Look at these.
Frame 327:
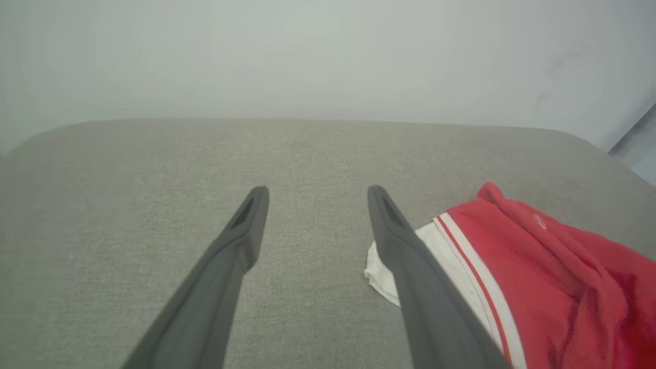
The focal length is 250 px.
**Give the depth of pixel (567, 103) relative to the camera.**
707mm

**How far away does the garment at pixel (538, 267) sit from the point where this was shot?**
204mm

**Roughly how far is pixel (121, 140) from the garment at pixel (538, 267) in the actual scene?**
508mm

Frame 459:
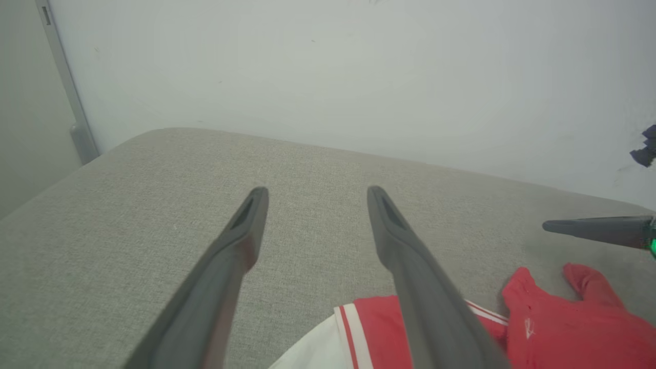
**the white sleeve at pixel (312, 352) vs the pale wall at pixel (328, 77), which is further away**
the pale wall

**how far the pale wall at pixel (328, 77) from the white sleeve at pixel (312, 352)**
518mm

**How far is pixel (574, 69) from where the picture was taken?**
508mm

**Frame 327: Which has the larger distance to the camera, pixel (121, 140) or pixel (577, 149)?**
pixel (577, 149)

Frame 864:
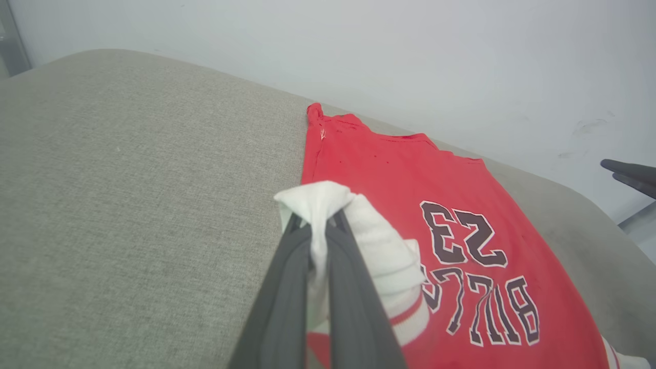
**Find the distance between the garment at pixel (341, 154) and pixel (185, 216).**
192mm

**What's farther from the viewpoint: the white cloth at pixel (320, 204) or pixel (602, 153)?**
pixel (602, 153)

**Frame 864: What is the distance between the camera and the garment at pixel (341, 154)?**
325mm

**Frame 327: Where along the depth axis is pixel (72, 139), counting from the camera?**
346mm

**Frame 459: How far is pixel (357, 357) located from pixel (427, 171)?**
331mm

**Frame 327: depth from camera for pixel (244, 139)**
375mm

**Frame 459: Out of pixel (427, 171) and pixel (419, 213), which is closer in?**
pixel (419, 213)

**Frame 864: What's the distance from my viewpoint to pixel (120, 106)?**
275mm

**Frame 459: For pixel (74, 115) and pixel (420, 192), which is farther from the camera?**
pixel (74, 115)

